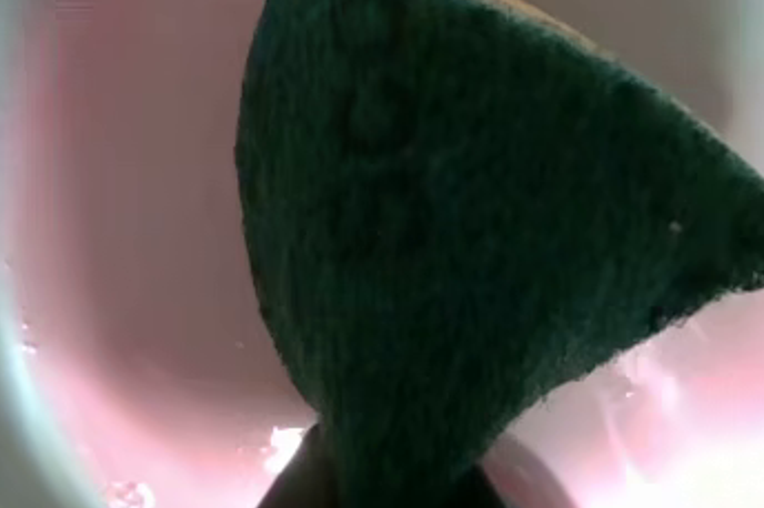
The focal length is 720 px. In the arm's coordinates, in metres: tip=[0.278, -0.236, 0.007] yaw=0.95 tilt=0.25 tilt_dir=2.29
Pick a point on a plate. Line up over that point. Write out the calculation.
Plate: pixel (69, 143)
Going straight down, the gripper lands at: (375, 464)
Error right in the picture ≈ -0.040 m
Error up in the picture ≈ 0.042 m
Picture right, in the arm's axes = (cos(yaw), sin(yaw)) = (cos(0.95), sin(0.95)) = (0.582, 0.813)
Picture up, in the arm's axes = (-sin(yaw), cos(yaw)) = (-0.813, 0.582)
Move = error right * picture right + error up * picture up = -0.040 * (0.582, 0.813) + 0.042 * (-0.813, 0.582) = (-0.057, -0.008) m
New position = tip + move = (0.278, -0.236) + (-0.057, -0.008) = (0.221, -0.244) m
Length of the move = sqrt((-0.057)^2 + (-0.008)^2) = 0.058 m
Lined up to begin with (within 0.02 m)? 0.058 >= 0.02, so no
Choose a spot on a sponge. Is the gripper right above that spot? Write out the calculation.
Sponge: pixel (489, 256)
Going straight down, the gripper lands at: (375, 464)
Error right in the picture ≈ 0.009 m
Error up in the picture ≈ 0.034 m
Picture right, in the arm's axes = (cos(yaw), sin(yaw)) = (cos(0.95), sin(0.95)) = (0.582, 0.813)
Picture up, in the arm's axes = (-sin(yaw), cos(yaw)) = (-0.813, 0.582)
Move = error right * picture right + error up * picture up = 0.009 * (0.582, 0.813) + 0.034 * (-0.813, 0.582) = (-0.022, 0.027) m
New position = tip + move = (0.278, -0.236) + (-0.022, 0.027) = (0.256, -0.209) m
Length of the move = sqrt((-0.022)^2 + 0.027^2) = 0.035 m
Lined up (within 0.02 m)? 0.035 >= 0.02, so no
